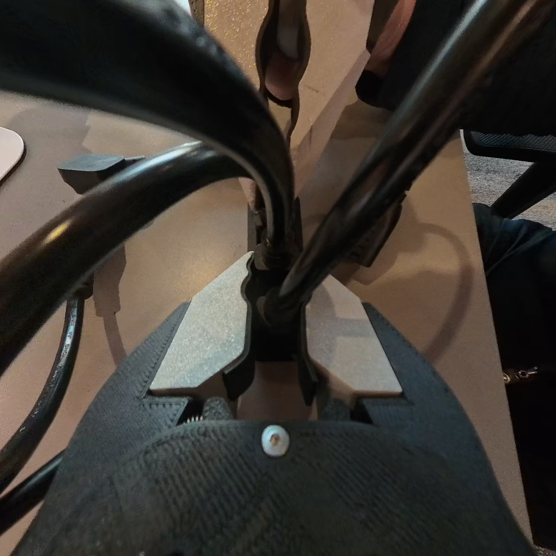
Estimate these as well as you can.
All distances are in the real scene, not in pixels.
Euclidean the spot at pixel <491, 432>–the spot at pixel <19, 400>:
11.7 inches.
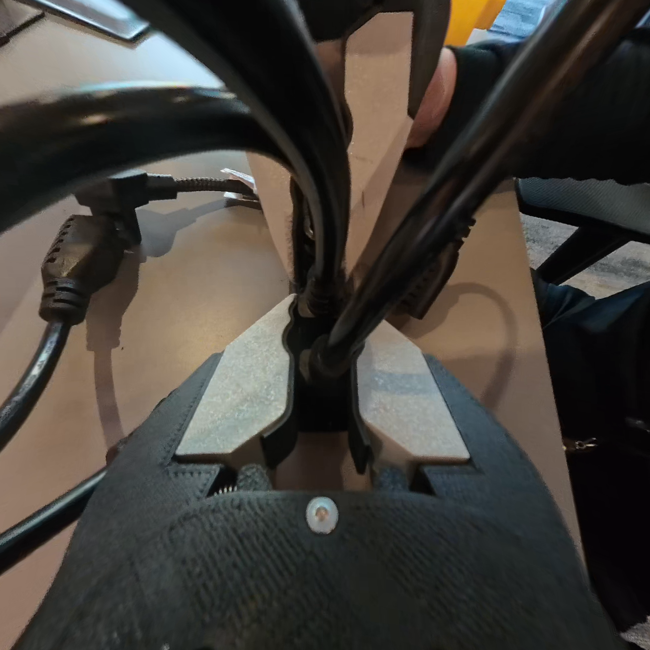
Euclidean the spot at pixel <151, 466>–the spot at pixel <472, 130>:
3.4 inches.
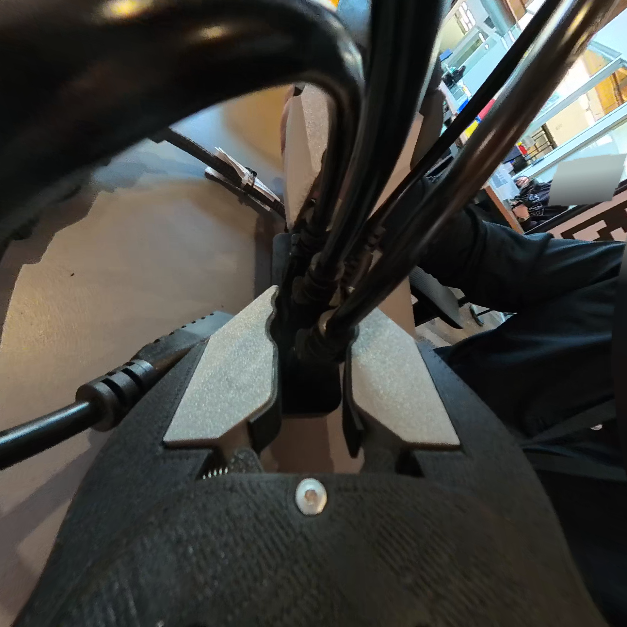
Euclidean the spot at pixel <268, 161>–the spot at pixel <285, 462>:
9.9 inches.
